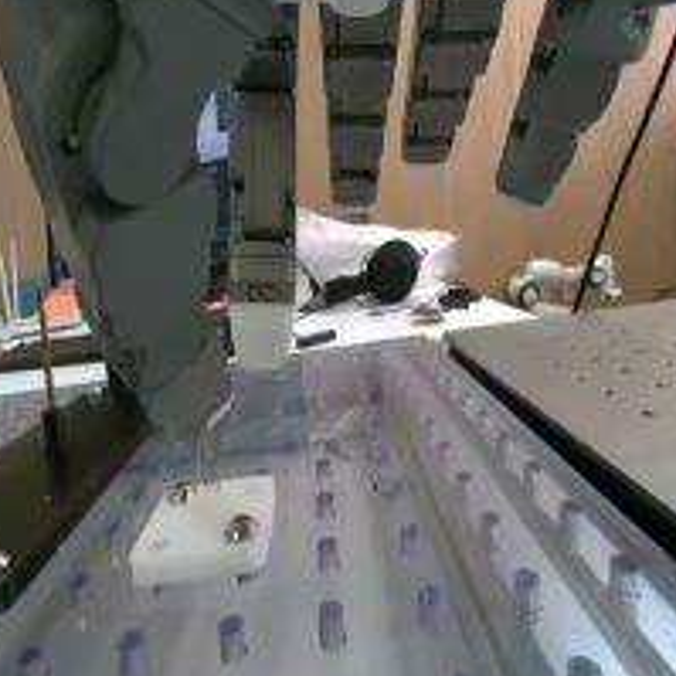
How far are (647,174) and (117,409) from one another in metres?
3.128

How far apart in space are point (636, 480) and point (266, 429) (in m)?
0.153

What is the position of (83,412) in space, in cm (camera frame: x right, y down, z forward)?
(-14.6, 3.2, 26.3)

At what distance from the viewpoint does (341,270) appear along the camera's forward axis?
105.5cm

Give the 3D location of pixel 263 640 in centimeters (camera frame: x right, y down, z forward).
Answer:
(-1.8, 5.4, 11.0)

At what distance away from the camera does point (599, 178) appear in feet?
8.798

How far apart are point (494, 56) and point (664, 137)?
1.064 meters

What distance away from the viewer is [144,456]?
0.216 metres

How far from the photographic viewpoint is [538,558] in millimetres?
125

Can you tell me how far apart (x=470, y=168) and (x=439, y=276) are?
1.578 meters

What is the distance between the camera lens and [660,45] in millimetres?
2582

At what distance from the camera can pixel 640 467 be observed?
0.527 ft

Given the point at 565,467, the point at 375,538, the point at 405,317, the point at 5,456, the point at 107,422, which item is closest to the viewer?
the point at 375,538

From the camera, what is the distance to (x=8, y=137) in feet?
8.316

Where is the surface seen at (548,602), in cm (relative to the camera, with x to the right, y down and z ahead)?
(5.0, 4.7, 11.0)

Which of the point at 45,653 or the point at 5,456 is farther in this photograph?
the point at 5,456

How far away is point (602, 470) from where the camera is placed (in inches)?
6.64

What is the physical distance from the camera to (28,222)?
257.9 centimetres

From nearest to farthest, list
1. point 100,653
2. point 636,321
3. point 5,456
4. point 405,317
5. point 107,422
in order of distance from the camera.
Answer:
point 100,653 < point 5,456 < point 107,422 < point 636,321 < point 405,317

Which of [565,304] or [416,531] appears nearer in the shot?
[416,531]

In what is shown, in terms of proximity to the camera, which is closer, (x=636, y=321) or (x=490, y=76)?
(x=636, y=321)

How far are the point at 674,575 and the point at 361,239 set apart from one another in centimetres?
95.4

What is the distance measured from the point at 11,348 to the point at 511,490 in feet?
3.588
